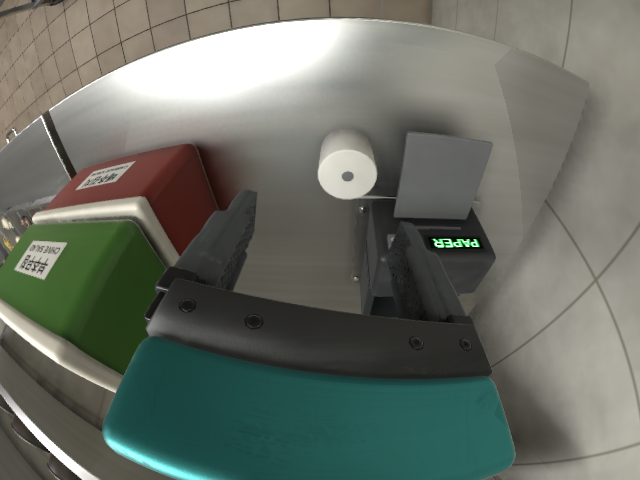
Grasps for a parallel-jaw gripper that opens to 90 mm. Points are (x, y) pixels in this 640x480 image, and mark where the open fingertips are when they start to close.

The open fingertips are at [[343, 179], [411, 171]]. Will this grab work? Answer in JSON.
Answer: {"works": false, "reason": "finger_hits_object"}

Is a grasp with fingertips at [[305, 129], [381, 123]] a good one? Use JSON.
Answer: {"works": false, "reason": "slips"}

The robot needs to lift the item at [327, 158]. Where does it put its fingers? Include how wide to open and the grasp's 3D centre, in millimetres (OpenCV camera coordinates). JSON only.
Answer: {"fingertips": [[310, 163], [383, 160]], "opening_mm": 81, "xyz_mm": [29, -86, 271]}

